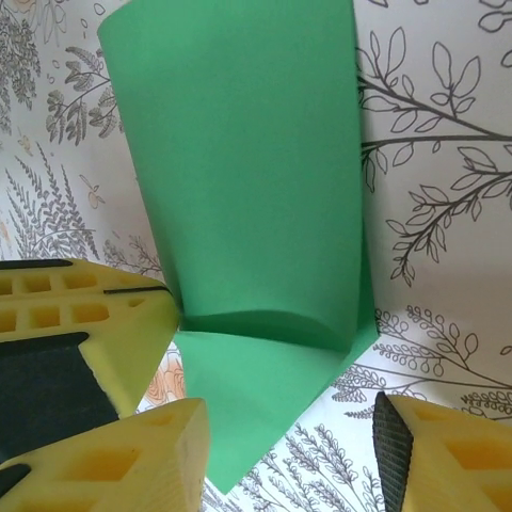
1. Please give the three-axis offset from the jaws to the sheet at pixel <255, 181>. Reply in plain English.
In gripper coordinates, the offset from the fingertips to the sheet at pixel <255, 181> is 10 millimeters to the left, 43 millimeters up and 39 millimeters forward.
